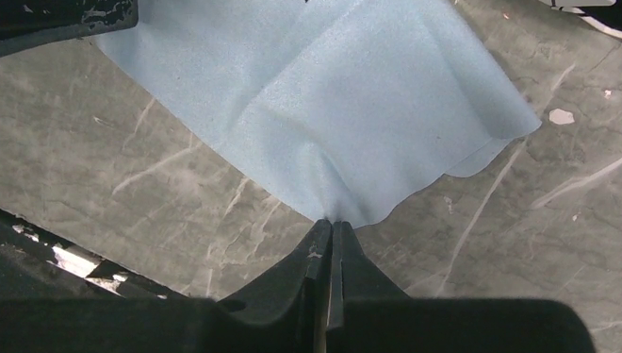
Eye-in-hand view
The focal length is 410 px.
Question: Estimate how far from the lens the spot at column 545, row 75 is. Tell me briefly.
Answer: The camera sees the spot at column 545, row 75 at a depth of 4.9 inches.

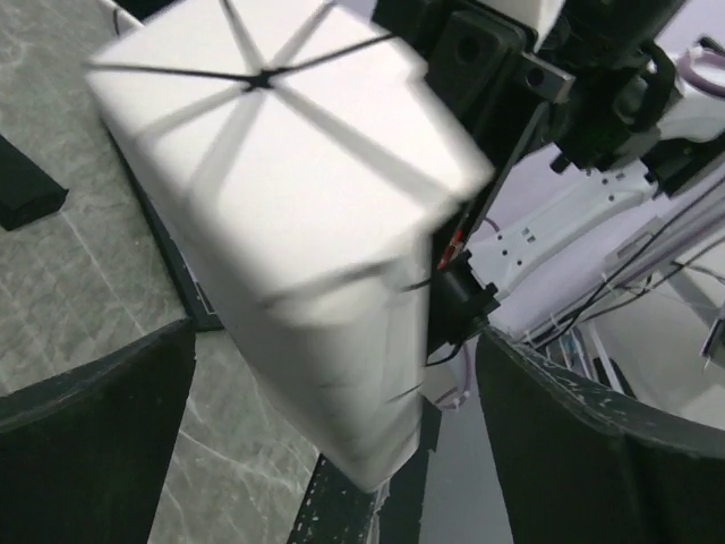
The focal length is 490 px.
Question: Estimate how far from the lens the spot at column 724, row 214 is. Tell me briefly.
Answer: The camera sees the spot at column 724, row 214 at a depth of 28.1 inches.

